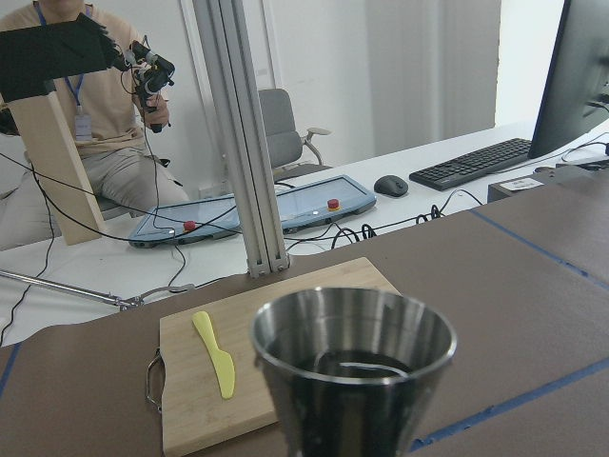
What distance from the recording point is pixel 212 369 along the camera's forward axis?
532 millimetres

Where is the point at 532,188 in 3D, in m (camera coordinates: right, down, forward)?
(0.460, -0.085, 0.895)

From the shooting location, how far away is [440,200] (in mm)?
1154

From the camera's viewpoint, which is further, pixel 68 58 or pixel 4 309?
pixel 68 58

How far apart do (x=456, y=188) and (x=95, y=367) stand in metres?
0.967

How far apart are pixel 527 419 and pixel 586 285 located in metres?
0.260

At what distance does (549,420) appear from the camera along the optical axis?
427 millimetres

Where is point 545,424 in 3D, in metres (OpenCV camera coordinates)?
(0.232, 0.186, 0.424)

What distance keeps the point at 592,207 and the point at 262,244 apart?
23.27 inches

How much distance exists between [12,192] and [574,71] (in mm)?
1625

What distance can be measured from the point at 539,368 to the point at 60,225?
46.44 inches

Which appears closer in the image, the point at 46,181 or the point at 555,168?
the point at 555,168

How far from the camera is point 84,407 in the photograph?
530 mm

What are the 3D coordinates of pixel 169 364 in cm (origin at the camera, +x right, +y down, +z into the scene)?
(-16.9, 16.7, 55.4)

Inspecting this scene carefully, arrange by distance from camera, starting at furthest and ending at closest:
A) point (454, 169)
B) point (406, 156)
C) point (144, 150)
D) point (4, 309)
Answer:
point (144, 150) > point (406, 156) > point (454, 169) > point (4, 309)

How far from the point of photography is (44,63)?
1052mm

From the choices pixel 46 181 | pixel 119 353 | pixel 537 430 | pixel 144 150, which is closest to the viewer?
pixel 537 430

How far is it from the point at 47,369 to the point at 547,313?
2.192 ft

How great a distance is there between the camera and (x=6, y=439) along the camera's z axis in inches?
19.83

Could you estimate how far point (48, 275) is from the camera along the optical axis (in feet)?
3.575

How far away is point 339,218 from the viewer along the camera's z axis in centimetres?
112.1

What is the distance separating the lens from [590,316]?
54.5cm
